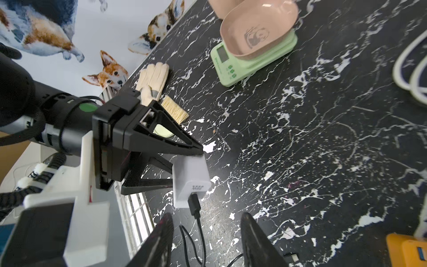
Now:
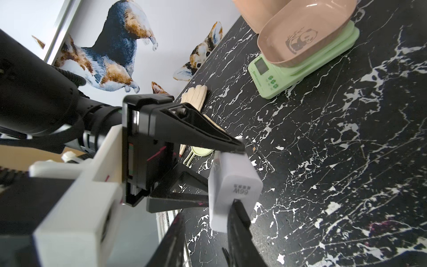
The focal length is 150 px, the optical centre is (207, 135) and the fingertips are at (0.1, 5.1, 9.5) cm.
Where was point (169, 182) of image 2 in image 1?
[139, 169]
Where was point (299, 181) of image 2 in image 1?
[247, 157]
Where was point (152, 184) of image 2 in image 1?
[125, 174]
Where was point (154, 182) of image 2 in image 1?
[126, 171]
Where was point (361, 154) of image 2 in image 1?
[289, 136]
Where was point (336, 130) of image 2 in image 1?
[275, 118]
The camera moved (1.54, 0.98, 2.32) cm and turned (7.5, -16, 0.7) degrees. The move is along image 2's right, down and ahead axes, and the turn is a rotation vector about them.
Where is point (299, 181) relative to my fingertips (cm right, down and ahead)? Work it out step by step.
In image 1: (247, 157)
Lens distortion: small
With the camera's turn undone = (247, 157) rotated by (-7.5, 16, -0.7) degrees = (300, 181)
Shift in x = 300 - 299 = 1 px, too small to triangulate
Depth ≈ 25.1 cm
Right of the camera ≈ 15.4 cm
Down from the camera ≈ 7.2 cm
From the fingertips = (right, down, depth) - fingertips = (15.4, 7.2, 25.1) - (0.1, 5.1, 9.5) = (15.3, 2.1, 15.6) cm
Is that point where the fingertips would close? no
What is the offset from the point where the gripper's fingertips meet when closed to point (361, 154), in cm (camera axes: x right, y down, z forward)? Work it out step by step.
In image 1: (289, 136)
Lens distortion: small
With the camera's turn undone = (289, 136) rotated by (-7.5, 16, -0.7) degrees = (357, 157)
Shift in x = 357 - 361 = -4 px, too small to triangulate
Depth ≈ 21.2 cm
Right of the camera ≈ 22.0 cm
Down from the camera ≈ 2.6 cm
From the fingertips = (right, down, depth) - fingertips = (22.0, 2.6, 21.2) - (0.1, 5.1, 9.5) = (21.9, -2.5, 11.7) cm
Is that point where the fingertips would close? no
